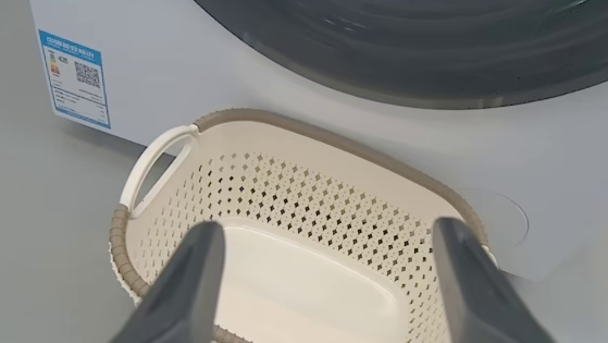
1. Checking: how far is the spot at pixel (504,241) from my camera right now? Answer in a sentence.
In camera coordinates, the spot at pixel (504,241) has a depth of 53.4 cm.
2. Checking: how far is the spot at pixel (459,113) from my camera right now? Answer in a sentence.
In camera coordinates, the spot at pixel (459,113) has a depth of 45.0 cm.
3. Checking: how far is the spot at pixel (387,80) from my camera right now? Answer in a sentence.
In camera coordinates, the spot at pixel (387,80) has a depth of 37.7 cm.
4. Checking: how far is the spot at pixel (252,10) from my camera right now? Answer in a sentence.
In camera coordinates, the spot at pixel (252,10) has a depth of 37.5 cm.
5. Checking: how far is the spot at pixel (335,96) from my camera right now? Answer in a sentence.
In camera coordinates, the spot at pixel (335,96) has a depth of 46.7 cm.
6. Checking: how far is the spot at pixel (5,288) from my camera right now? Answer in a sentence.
In camera coordinates, the spot at pixel (5,288) has a depth of 44.2 cm.
